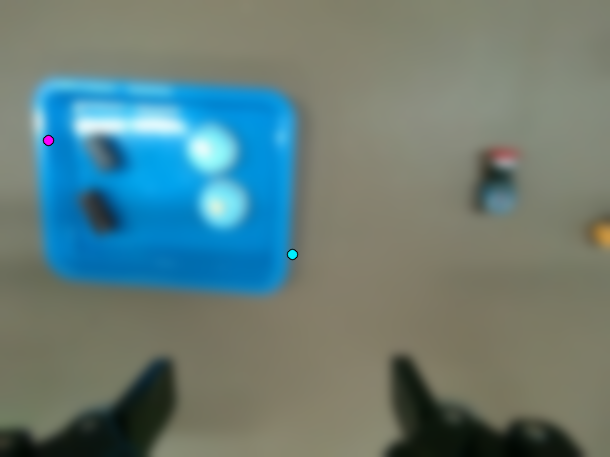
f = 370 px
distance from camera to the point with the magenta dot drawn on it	467 millimetres
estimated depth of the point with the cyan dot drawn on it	517 millimetres
